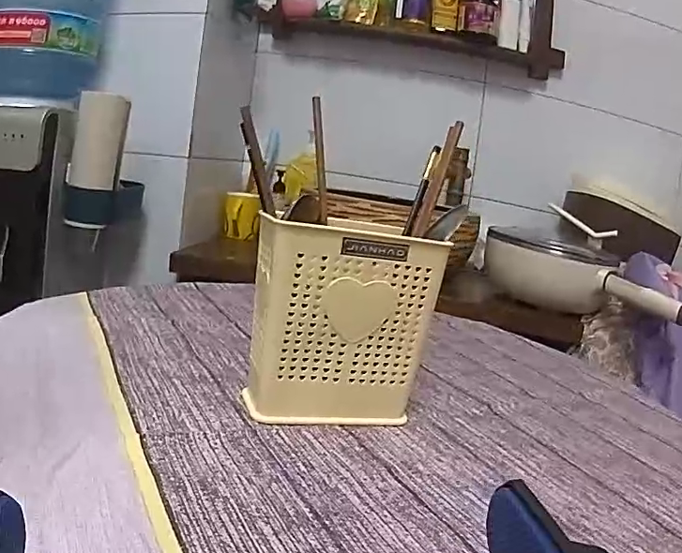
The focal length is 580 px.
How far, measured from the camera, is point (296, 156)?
4.791ft

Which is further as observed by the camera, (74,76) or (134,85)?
(134,85)

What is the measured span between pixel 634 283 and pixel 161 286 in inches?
33.29

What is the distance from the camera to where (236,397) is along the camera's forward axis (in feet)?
1.515

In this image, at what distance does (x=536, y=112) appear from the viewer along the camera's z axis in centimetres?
139.1

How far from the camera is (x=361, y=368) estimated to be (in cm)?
44.2

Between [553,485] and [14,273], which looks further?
[14,273]

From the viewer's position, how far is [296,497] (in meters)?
0.333

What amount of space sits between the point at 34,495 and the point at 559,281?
92.8 centimetres

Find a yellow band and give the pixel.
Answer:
(170, 544)

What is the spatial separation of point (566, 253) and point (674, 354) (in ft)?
0.896

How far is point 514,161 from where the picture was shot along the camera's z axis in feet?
4.646

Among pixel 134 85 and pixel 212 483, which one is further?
pixel 134 85

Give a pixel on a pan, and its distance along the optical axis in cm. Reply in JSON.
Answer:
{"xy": [553, 269], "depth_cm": 99.3}

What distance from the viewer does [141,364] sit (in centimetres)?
48.7

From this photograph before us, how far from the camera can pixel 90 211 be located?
89.8cm

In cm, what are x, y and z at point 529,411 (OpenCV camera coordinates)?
(19.1, 12.9, 54.3)

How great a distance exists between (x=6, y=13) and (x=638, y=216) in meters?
1.325

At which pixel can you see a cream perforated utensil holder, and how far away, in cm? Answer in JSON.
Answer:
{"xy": [340, 330], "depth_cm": 42.6}

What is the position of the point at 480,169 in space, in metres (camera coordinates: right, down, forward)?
(0.361, -0.275, 1.427)

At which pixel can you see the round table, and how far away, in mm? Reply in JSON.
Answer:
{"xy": [347, 541], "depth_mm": 298}
